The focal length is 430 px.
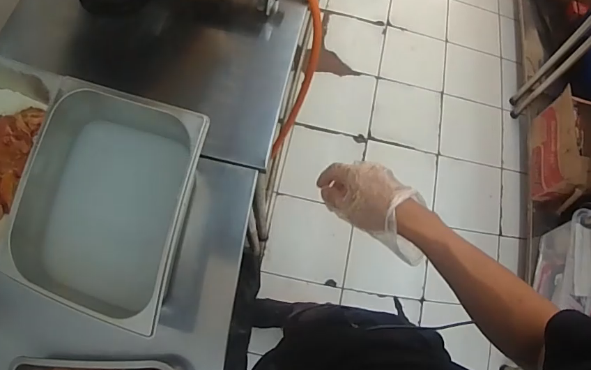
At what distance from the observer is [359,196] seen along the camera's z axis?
0.511 meters

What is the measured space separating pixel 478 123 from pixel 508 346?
150.5 centimetres

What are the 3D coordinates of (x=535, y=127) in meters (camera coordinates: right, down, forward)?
(0.966, -0.209, 1.532)

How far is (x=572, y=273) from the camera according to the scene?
45.08 inches

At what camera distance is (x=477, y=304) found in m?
0.444

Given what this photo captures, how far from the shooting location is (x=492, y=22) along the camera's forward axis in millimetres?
1891

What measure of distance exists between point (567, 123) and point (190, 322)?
4.335ft

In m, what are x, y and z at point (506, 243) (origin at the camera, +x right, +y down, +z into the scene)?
(0.825, 0.265, 1.563)

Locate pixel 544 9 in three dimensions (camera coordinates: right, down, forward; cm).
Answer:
(132.7, -91.6, 187.3)

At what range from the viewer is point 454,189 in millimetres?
1663

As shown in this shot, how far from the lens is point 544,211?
1435 mm

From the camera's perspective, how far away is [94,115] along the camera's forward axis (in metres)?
0.647

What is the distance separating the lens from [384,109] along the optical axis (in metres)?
1.737

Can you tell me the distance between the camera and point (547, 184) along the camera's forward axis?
1.377 meters
